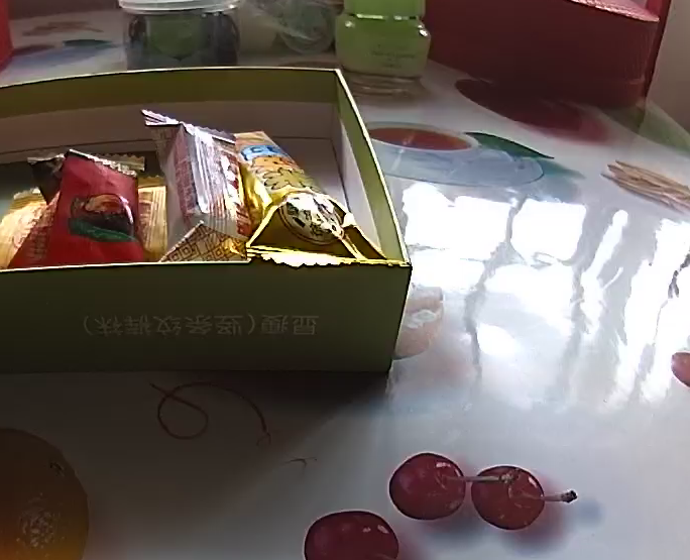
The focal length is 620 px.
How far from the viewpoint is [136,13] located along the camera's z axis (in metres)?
0.320

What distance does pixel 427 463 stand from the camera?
0.490 feet

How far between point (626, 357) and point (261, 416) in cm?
12.3

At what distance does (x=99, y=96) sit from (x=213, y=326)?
15.8cm

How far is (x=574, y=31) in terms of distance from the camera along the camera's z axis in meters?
0.385

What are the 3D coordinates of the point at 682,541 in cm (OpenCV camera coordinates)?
(9.4, 6.2, 13.9)

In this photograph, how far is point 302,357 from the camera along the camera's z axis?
0.165m

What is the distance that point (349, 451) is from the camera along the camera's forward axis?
149 millimetres

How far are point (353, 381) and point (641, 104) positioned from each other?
0.415 meters

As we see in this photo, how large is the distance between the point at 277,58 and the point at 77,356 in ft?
0.982

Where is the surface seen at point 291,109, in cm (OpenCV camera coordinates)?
(-2.2, -7.7, 27.1)

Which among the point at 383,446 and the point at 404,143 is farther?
the point at 404,143

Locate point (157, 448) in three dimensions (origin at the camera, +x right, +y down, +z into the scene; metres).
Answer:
(-0.046, 0.041, 0.143)

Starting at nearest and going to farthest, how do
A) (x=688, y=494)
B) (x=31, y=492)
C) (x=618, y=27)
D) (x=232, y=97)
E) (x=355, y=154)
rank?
(x=31, y=492) → (x=688, y=494) → (x=355, y=154) → (x=232, y=97) → (x=618, y=27)

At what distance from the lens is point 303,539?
0.421 feet

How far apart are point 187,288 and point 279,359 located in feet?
0.110

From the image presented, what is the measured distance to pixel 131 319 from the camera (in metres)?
0.150

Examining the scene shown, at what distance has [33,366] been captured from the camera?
155 mm

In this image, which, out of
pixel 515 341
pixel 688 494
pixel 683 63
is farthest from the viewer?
pixel 683 63

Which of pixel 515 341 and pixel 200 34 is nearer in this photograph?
pixel 515 341

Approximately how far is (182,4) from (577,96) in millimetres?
269

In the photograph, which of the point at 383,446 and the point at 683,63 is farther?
the point at 683,63

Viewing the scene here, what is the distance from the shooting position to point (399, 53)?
35.6 centimetres
